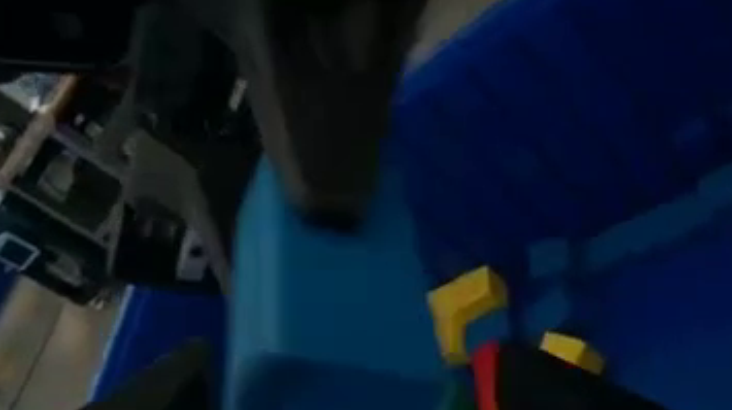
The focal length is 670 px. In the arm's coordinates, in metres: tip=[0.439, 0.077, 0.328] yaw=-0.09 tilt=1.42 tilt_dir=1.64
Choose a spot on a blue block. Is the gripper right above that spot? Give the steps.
Blue block: at (335, 367)
Where the gripper would land: (367, 366)
Offset right in the picture ≈ -0.001 m
Offset up in the picture ≈ -0.005 m
Picture right, in the arm's axes = (cos(yaw), sin(yaw)) = (cos(-0.09), sin(-0.09)) = (0.996, -0.090)
Picture up, in the arm's axes = (-sin(yaw), cos(yaw)) = (0.090, 0.996)
Move = offset right × picture right + offset up × picture up = -0.001 × (0.996, -0.090) + (-0.005) × (0.090, 0.996) = (-0.001, -0.005) m
Target = tip + move = (0.439, 0.077) + (-0.001, -0.005) = (0.438, 0.072) m
Length of the move = √((-0.001)² + (-0.005)²) = 0.005 m
Lined up (within 0.02 m)? 0.005 < 0.02, so yes
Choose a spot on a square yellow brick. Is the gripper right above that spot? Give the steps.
Square yellow brick: at (469, 297)
Where the gripper would land: (367, 366)
Offset right in the picture ≈ -0.092 m, ignoring height (the point only appears right of the landing spot because of the viewpoint)
Offset up in the picture ≈ 0.326 m
Picture right, in the arm's axes = (cos(yaw), sin(yaw)) = (cos(-0.09), sin(-0.09)) = (0.996, -0.090)
Picture up, in the arm's axes = (-sin(yaw), cos(yaw)) = (0.090, 0.996)
Move = offset right × picture right + offset up × picture up = -0.092 × (0.996, -0.090) + 0.326 × (0.090, 0.996) = (-0.062, 0.333) m
Target = tip + move = (0.439, 0.077) + (-0.062, 0.333) = (0.377, 0.410) m
Length of the move = √((-0.062)² + 0.333²) = 0.339 m
Lined up (within 0.02 m)? 0.339 ≥ 0.02, so no
